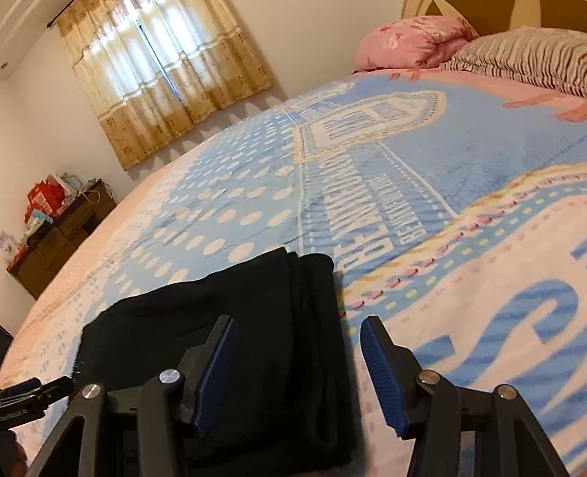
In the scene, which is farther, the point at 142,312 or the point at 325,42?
the point at 325,42

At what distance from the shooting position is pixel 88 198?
2.032 metres

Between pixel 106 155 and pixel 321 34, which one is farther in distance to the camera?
pixel 106 155

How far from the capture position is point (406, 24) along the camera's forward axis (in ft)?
2.697

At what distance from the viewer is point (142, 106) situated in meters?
1.956

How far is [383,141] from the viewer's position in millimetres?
375

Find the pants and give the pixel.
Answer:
(212, 313)

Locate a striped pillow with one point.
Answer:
[539, 57]

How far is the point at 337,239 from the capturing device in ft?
0.781

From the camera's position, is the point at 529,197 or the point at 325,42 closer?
the point at 529,197

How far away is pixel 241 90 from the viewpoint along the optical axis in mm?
1992

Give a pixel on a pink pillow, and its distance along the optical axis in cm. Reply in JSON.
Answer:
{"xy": [411, 39], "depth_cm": 77.8}

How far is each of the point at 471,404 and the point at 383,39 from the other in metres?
1.246

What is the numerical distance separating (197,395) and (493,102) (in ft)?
1.675

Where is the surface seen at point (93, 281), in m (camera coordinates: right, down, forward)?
(-0.426, 0.086, 0.482)

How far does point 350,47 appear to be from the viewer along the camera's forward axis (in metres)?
1.854

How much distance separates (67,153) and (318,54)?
256.8 cm

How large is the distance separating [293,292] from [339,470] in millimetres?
107

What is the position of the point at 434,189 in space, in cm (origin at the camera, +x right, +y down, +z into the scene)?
(12.2, -4.3, 21.9)

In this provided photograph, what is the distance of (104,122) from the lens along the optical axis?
195.7 centimetres
